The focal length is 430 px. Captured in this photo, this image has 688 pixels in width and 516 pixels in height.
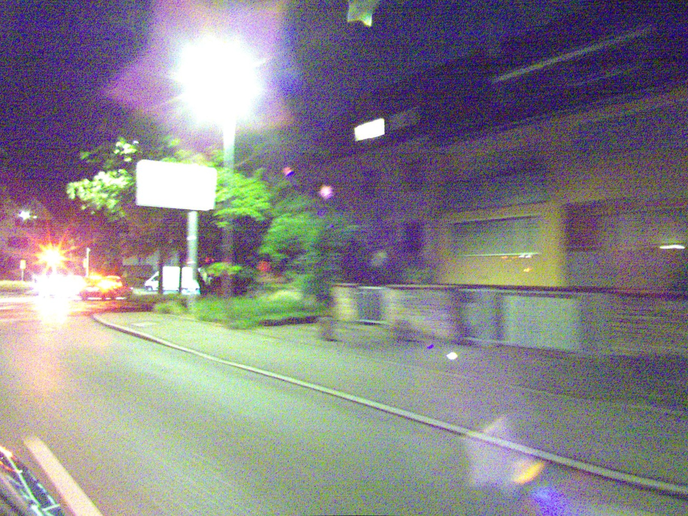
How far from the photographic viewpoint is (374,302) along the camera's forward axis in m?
11.9

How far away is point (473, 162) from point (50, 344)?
1496 centimetres

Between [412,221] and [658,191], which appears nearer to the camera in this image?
[658,191]

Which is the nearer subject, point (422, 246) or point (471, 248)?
point (471, 248)

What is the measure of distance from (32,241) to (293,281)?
66.5m

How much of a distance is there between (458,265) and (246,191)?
8.17m

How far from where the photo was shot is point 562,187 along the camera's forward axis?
44.3 feet

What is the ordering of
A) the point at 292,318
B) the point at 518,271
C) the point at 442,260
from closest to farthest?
the point at 292,318
the point at 518,271
the point at 442,260

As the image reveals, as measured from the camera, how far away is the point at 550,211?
45.3 ft

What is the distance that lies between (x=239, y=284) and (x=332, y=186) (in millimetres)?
8626

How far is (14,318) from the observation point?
44.8 feet

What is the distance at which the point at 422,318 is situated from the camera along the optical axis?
10.5 metres

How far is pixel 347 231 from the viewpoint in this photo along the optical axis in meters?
13.3

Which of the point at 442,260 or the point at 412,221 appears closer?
the point at 442,260

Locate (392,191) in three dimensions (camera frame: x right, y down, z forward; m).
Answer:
(2.27, -3.03, 19.89)

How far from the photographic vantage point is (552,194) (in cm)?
1362

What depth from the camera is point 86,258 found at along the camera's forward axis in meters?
52.0

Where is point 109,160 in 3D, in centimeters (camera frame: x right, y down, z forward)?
(-1154, -468, 2151)

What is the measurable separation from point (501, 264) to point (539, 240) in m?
1.51

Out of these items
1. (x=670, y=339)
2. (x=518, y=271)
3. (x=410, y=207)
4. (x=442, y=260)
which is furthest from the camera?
(x=410, y=207)

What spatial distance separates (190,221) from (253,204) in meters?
5.31

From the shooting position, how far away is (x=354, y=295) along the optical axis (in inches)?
482

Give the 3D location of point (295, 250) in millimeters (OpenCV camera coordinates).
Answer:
(-1600, -229, 14196)
